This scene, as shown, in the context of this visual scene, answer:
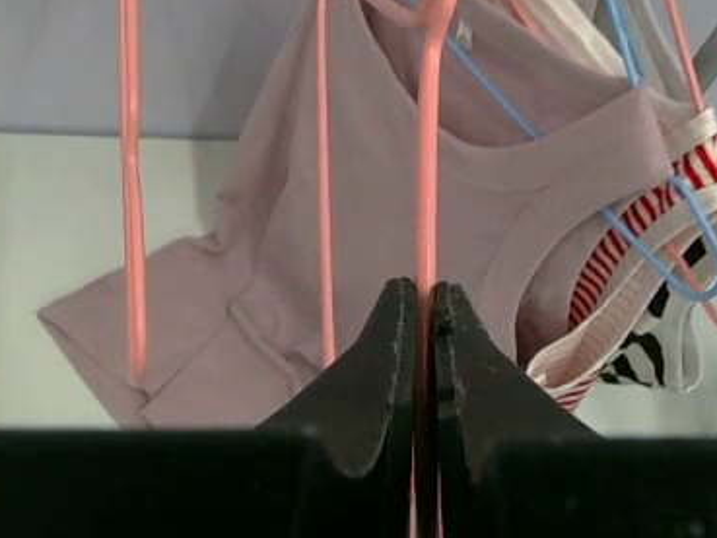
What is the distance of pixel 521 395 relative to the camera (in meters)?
0.091

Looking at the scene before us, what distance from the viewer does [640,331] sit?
0.458 meters

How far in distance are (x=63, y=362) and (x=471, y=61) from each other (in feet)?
1.257

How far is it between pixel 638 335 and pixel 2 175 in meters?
0.532

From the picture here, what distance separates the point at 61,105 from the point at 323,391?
2.161ft

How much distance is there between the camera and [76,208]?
672 millimetres

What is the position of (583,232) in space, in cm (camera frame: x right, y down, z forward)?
(11.5, -1.9, 37.7)

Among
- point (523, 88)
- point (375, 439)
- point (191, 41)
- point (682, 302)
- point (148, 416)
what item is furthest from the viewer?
point (191, 41)

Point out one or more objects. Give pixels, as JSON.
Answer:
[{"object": "empty pink hanger", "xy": [426, 101]}]

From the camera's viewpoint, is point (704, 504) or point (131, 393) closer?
point (704, 504)

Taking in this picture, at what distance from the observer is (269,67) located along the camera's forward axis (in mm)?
685

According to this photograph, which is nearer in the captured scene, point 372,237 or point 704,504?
point 704,504

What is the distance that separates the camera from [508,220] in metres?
0.404

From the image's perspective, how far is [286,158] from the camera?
589 millimetres

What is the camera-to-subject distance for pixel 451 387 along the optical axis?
3.73 inches

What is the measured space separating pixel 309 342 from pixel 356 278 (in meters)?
0.098

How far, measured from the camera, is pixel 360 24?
0.464 m

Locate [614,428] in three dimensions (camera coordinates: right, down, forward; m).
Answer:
(0.235, 0.146, 0.685)
